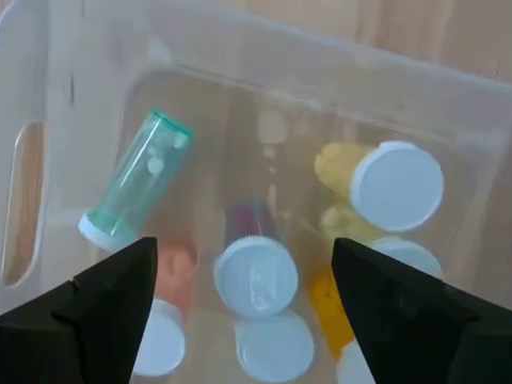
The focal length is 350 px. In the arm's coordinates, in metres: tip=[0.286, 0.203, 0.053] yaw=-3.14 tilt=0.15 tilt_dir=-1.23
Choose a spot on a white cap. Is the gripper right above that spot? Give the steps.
White cap: pixel (388, 181)
Going straight down, the gripper lands at: (252, 250)
Offset right in the image: about 0.040 m
Offset up in the image: about 0.024 m
Image right, in the arm's axes = (cos(yaw), sin(yaw)) = (cos(-3.14), sin(-3.14)) = (-1.000, -0.002)
Image up, in the arm's axes = (-sin(yaw), cos(yaw)) = (0.002, -1.000)
Move = offset right * image right + offset up * image up = 0.040 * (-1.000, -0.002) + 0.024 * (0.002, -1.000) = (-0.040, -0.024) m
New position = tip + move = (0.286, 0.203) + (-0.040, -0.024) = (0.246, 0.179) m
Length of the move = sqrt((-0.040)^2 + (-0.024)^2) = 0.047 m
Lined up (within 0.02 m)? 0.047 >= 0.02, so no
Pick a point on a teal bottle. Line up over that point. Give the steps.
Teal bottle: pixel (136, 180)
Going straight down, the gripper lands at: (252, 250)
Offset right in the image: about -0.051 m
Offset up in the image: about 0.016 m
Image right, in the arm's axes = (cos(yaw), sin(yaw)) = (cos(-3.14), sin(-3.14)) = (-1.000, -0.002)
Image up, in the arm's axes = (-sin(yaw), cos(yaw)) = (0.002, -1.000)
Move = offset right * image right + offset up * image up = -0.051 * (-1.000, -0.002) + 0.016 * (0.002, -1.000) = (0.051, -0.016) m
New position = tip + move = (0.286, 0.203) + (0.051, -0.016) = (0.337, 0.187) m
Length of the move = sqrt(0.051^2 + (-0.016)^2) = 0.053 m
Lined up before moving (within 0.02 m)? 0.053 >= 0.02, so no
